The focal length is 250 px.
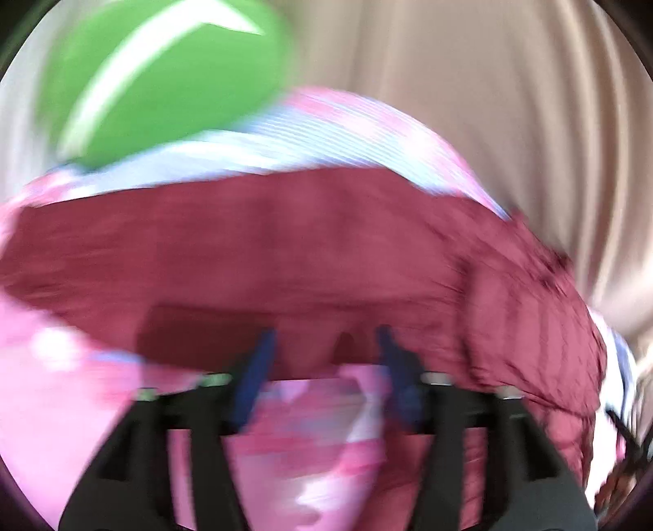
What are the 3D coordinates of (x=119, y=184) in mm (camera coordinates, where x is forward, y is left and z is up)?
(177, 202, 80)

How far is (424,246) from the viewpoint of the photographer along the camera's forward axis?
20.2 centimetres

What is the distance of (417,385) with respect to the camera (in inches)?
2.79

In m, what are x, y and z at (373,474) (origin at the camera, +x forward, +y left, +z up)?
(0.113, -0.030, -0.128)

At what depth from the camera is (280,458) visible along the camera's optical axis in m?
0.11

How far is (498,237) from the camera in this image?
0.885 ft

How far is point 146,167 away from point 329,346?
0.24 metres

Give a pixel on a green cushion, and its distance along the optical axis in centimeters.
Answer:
(163,78), 16.4 centimeters

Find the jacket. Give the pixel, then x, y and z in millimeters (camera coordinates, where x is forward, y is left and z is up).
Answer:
(310,253), at (175, 9, 8)

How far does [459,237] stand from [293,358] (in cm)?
21.1

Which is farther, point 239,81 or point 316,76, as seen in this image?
point 316,76

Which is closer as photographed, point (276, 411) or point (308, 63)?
point (276, 411)

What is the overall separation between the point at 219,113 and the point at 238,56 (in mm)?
72

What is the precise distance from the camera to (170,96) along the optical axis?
180mm

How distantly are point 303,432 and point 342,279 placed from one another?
10.2cm

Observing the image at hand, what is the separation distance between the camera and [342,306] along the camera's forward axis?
16.4 centimetres

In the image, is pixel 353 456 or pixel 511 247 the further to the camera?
pixel 511 247

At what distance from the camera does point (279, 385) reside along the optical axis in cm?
13.5

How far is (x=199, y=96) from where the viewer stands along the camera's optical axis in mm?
196
